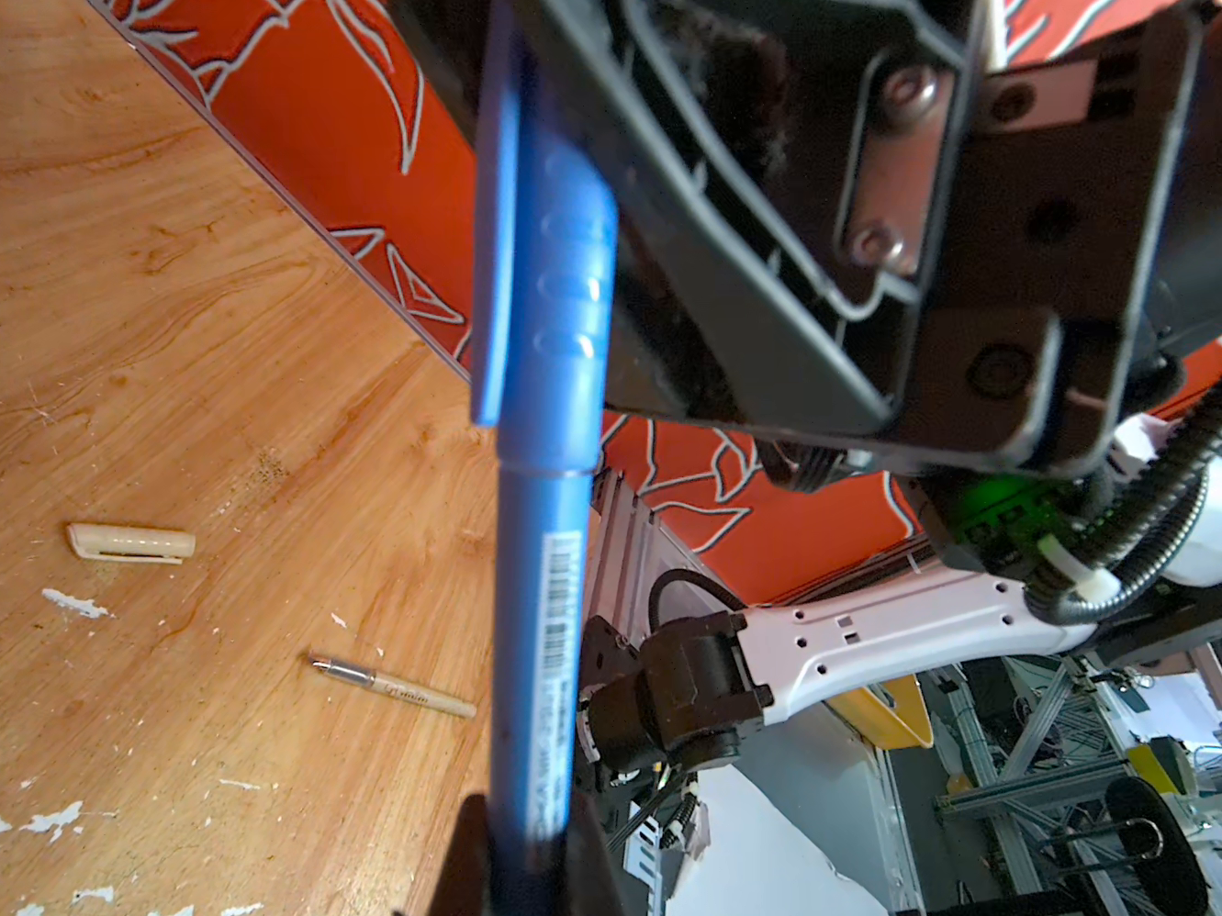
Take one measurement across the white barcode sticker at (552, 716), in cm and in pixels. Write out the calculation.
Actual span ≈ 3.7 cm
Endpoints: (545, 838), (564, 531)
Span in pixels = √((564 - 545)² + (838 - 531)²) = 308 px
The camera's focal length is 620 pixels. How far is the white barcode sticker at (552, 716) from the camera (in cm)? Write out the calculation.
Distance = focal length · actual span / span in pixels = 620 · 3.7 / 308 = 7.4 cm
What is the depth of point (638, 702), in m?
0.453
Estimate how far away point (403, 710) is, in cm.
39.4
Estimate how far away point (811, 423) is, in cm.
9.6
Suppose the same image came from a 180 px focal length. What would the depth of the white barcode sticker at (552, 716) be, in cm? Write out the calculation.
Distance = focal length · actual span / span in pixels = 180 · 3.7 / 308 = 2.2 cm
